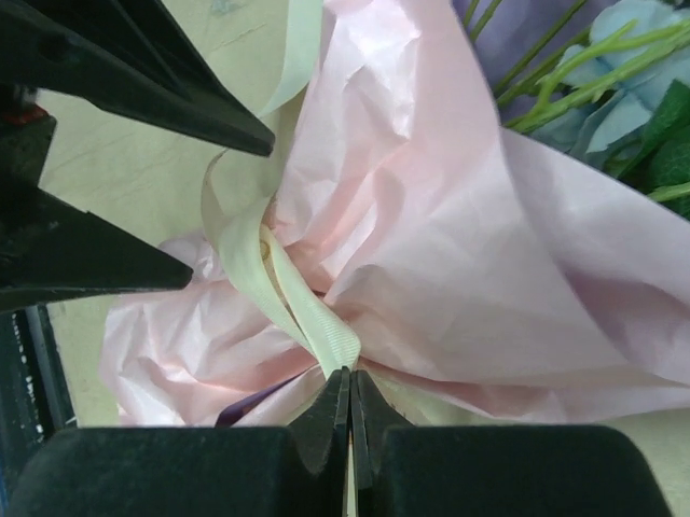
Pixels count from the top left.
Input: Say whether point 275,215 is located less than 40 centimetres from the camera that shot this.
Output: yes
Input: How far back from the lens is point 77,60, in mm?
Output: Its depth is about 126 millimetres.
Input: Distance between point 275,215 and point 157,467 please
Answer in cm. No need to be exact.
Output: Somewhere around 16 centimetres.
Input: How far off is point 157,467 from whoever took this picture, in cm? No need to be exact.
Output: Point 157,467 sits about 3 centimetres away.
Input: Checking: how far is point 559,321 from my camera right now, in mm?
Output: The depth is 123 millimetres.
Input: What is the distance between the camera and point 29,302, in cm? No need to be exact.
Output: 18 centimetres, roughly.
